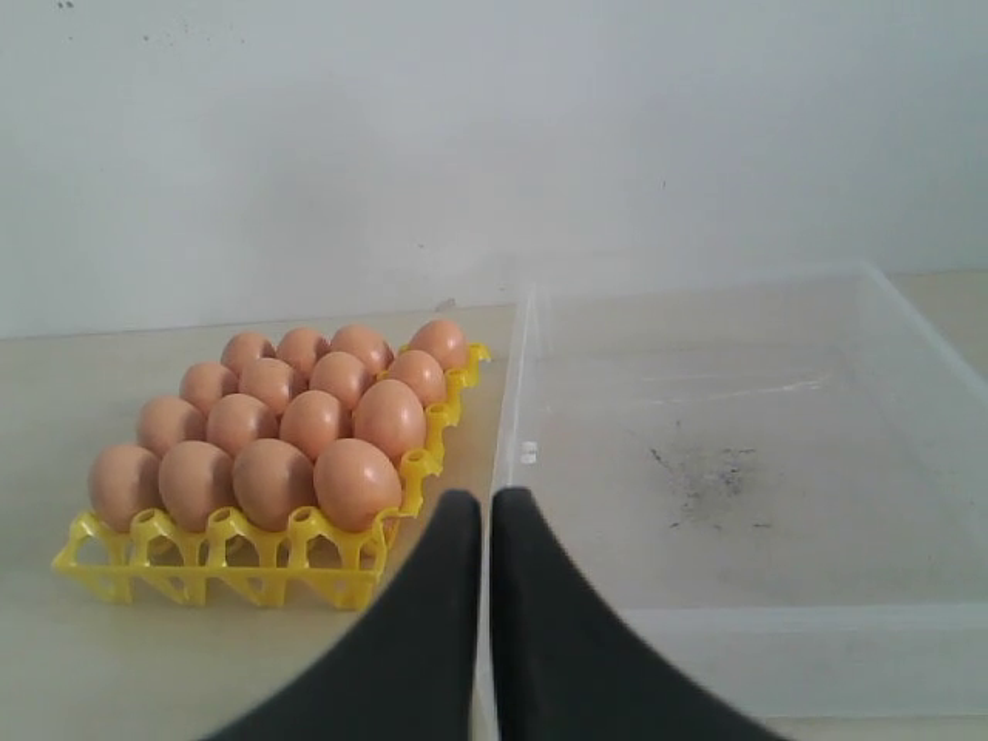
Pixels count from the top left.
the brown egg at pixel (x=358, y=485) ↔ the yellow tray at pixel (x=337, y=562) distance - 5 cm
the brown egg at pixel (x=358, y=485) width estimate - 4 cm
